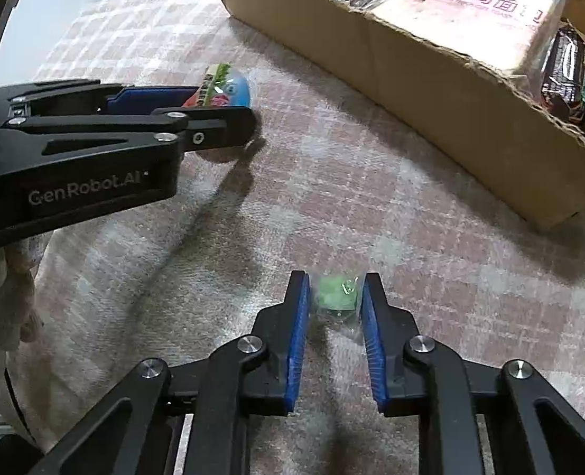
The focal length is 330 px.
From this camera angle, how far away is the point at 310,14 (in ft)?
0.385

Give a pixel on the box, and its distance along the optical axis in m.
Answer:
[435, 77], 0.092 m

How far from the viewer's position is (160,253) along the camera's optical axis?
0.157 metres

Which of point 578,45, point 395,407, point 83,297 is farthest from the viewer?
point 83,297

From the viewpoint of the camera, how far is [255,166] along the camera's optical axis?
0.157 metres

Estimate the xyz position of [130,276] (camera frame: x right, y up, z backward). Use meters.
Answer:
(-0.086, -0.022, -0.157)

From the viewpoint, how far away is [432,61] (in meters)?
0.086

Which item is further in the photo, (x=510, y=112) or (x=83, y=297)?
(x=83, y=297)

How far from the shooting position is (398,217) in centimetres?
13.4

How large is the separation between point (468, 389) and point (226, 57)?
214mm

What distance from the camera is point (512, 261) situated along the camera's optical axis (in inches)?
4.55

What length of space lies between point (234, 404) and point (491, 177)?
0.409 feet

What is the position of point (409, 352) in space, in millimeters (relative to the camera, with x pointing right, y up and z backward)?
(29, -30, -75)

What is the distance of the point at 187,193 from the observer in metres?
0.163

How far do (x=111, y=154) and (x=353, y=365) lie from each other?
111mm

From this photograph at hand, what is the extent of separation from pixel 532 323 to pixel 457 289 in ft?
0.126

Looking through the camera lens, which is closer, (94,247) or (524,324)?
(524,324)

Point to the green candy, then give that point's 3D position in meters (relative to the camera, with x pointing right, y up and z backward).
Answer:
(335, 296), at (0.017, -0.023, -0.127)

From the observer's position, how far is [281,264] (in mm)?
141
